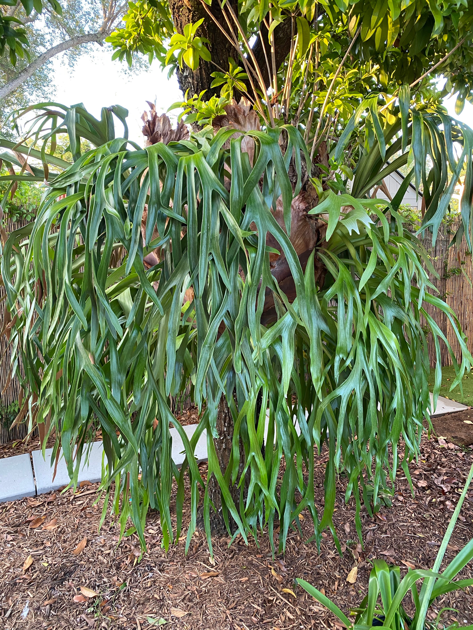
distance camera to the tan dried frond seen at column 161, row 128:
1.9 m
